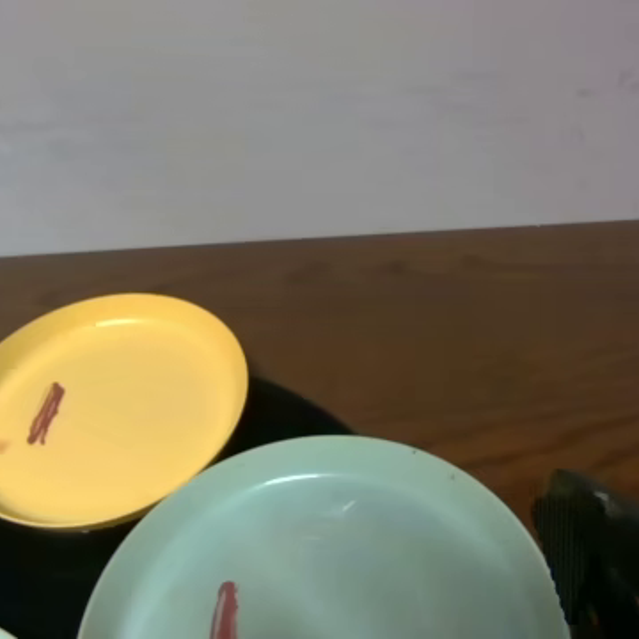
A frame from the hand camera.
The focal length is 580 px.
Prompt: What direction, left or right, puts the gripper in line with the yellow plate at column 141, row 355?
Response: Left

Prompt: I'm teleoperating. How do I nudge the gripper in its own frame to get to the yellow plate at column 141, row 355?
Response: Left 6.9 cm / down 11.5 cm / forward 27.2 cm

